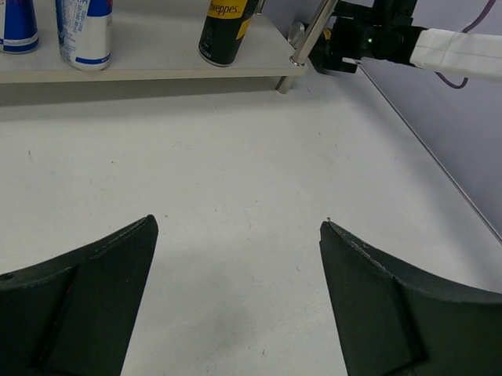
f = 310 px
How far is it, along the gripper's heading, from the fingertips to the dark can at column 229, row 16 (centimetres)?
33.3 centimetres
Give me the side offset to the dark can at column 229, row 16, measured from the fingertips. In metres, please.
left 0.024 metres
